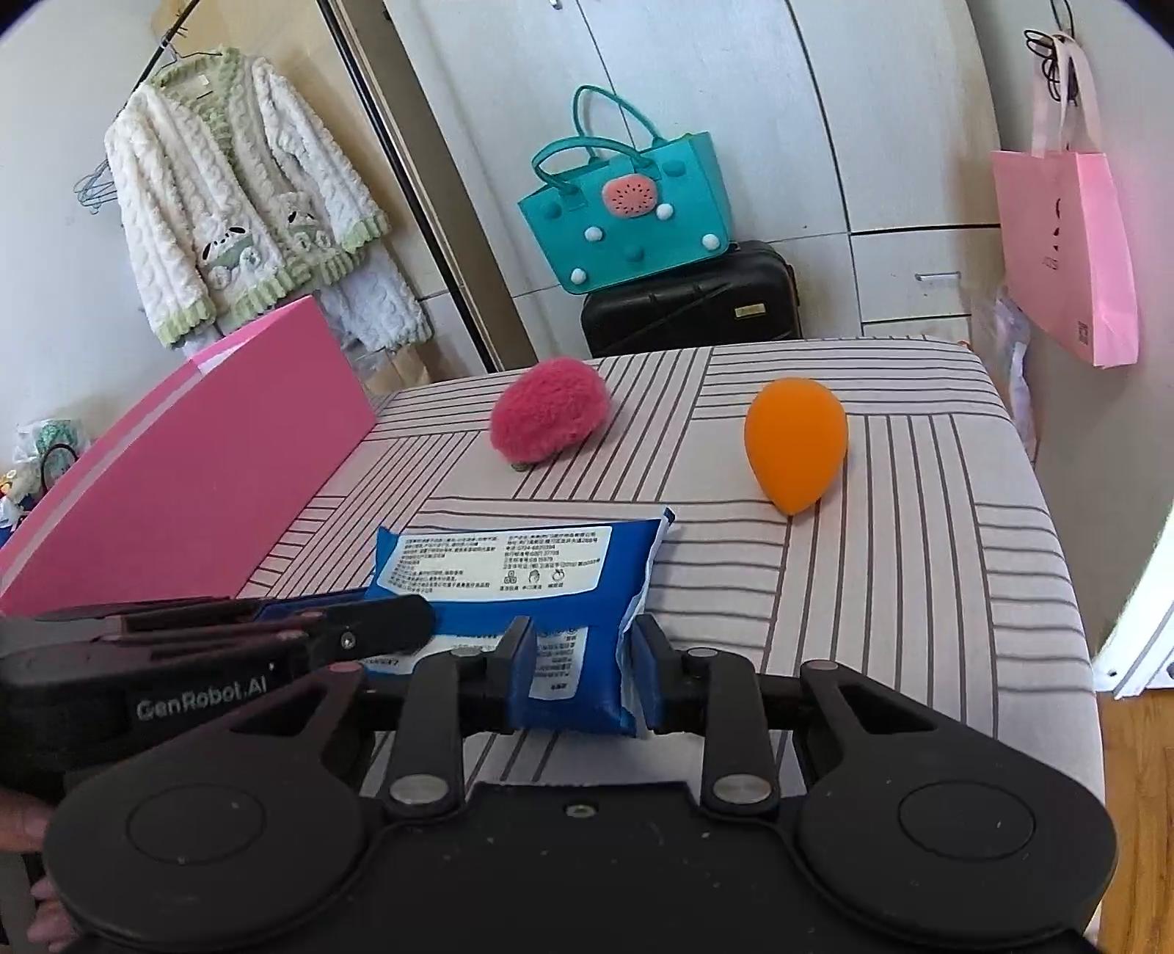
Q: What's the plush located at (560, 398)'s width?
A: roughly 6.1cm
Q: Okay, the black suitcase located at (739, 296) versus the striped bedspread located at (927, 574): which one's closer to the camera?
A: The striped bedspread.
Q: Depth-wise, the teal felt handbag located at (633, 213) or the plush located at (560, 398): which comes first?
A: the plush
